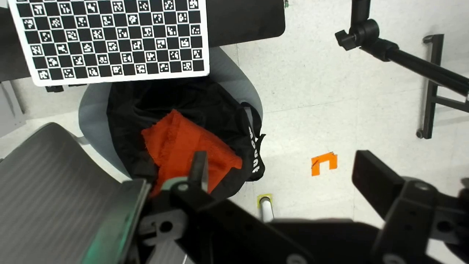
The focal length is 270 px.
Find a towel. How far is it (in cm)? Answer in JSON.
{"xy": [179, 139], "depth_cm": 59.5}
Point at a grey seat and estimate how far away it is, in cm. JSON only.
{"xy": [93, 117], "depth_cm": 76.5}
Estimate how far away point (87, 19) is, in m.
0.451
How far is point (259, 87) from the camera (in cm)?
136.5
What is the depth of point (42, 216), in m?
0.536
